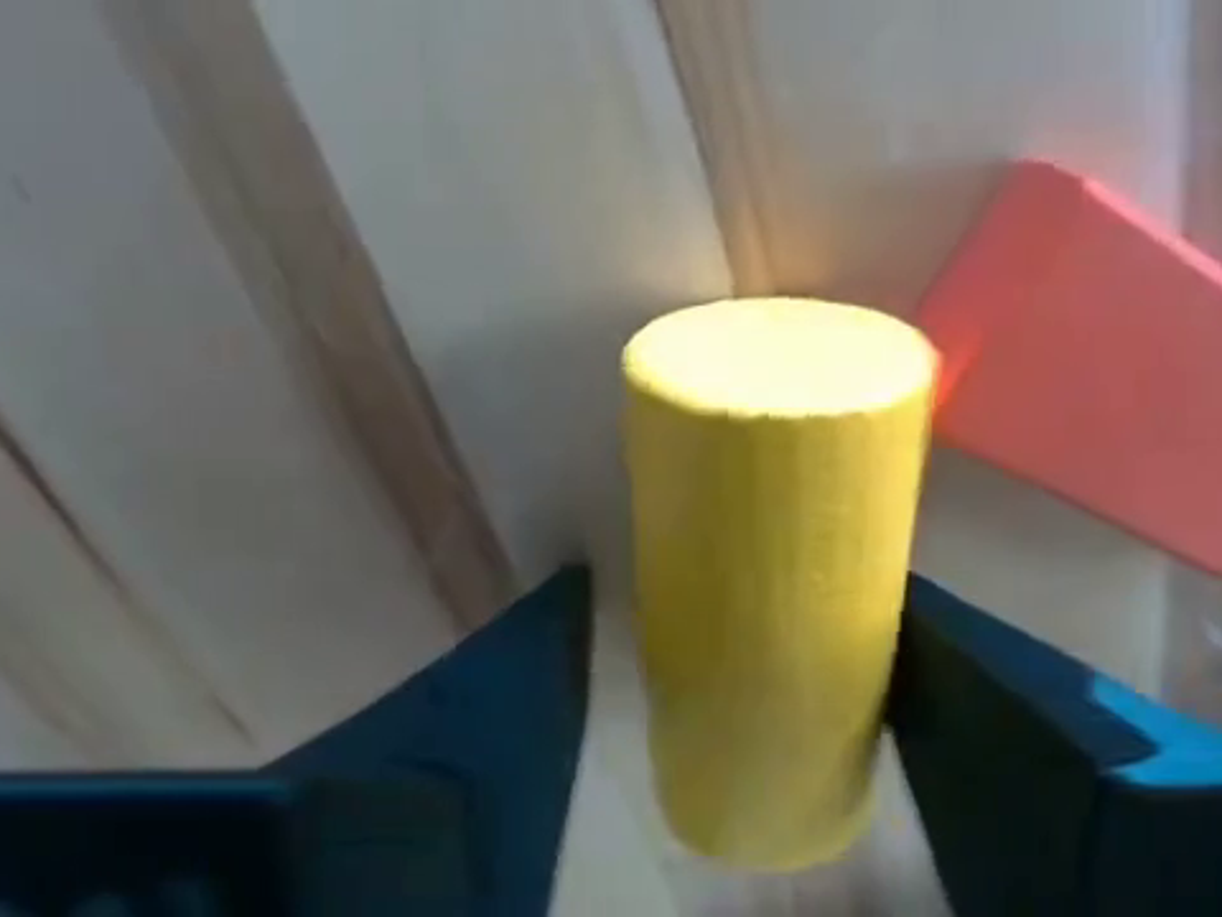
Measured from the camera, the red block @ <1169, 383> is 8.8 cm away.
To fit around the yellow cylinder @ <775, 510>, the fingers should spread 2.7 cm.
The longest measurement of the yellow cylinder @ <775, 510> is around 6.4 cm.
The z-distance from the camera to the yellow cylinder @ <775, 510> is 7.2 cm.
